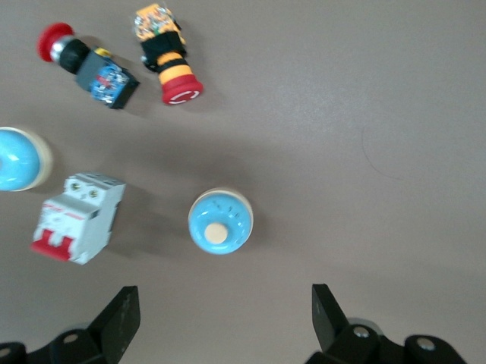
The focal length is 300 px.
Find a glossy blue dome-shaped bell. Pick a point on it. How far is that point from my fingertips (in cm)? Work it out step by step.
Where the fingertips would meet: pixel (225, 290), depth ≈ 16.4 cm
Glossy blue dome-shaped bell: pixel (26, 159), depth ≈ 27.0 cm
Ahead = object depth - fingertip depth = 27.0 - 16.4 = 10.6 cm
Right of the fingertips ≈ -19.2 cm
Down from the fingertips ≈ -8.2 cm
Straight-line distance = √(ahead² + right² + down²) = √(10.6² + (-19.2)² + (-8.2)²) = 23.4 cm
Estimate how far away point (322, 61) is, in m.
0.269
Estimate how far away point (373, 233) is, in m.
0.298
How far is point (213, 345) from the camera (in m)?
0.331
